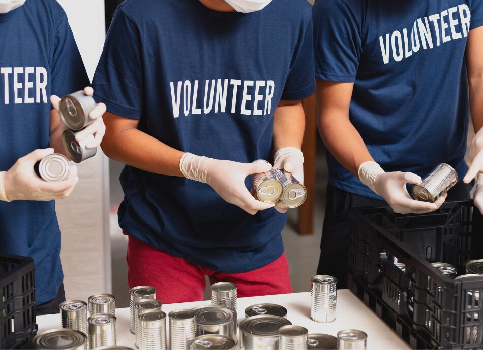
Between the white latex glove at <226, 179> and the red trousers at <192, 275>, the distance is 1 foot.
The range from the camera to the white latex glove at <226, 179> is 6 feet.
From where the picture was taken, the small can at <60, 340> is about 5 feet away.
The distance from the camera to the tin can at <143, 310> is 5 feet.
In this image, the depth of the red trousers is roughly 6 feet.
